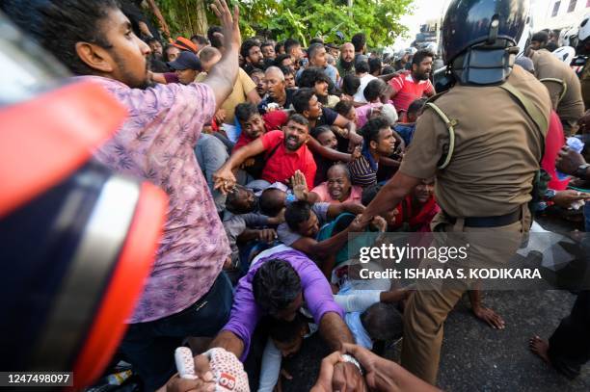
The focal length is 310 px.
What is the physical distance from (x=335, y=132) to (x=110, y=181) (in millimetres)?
3583

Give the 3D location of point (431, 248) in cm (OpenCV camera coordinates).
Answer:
(90, 35, 202)

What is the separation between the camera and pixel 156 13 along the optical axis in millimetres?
7781

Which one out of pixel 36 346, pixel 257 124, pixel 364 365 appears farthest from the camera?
pixel 257 124

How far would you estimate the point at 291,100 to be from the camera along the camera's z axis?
4.00m

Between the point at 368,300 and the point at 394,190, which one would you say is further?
the point at 368,300

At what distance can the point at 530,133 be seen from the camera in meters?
1.57

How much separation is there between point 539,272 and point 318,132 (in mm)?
2493

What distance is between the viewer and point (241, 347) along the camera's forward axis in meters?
1.66

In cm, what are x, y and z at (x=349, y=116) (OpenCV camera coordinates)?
(72, -105, 405)

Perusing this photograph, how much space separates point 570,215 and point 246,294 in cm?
379

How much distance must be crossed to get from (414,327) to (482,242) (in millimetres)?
629

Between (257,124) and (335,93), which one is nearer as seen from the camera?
(257,124)

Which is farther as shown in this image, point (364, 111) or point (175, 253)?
point (364, 111)

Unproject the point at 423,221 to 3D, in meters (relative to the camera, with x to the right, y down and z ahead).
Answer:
(1.12, 0.22, 2.68)

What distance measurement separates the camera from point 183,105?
1.06 meters

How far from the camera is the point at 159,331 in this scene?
56.2 inches

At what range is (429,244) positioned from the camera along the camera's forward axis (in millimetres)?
2152

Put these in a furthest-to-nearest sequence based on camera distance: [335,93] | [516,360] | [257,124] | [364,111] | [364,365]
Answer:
[335,93] > [364,111] > [257,124] > [516,360] > [364,365]

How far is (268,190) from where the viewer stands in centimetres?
281

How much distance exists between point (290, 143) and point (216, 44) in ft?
12.9

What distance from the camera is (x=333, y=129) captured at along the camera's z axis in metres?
3.77

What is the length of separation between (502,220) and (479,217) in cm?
13
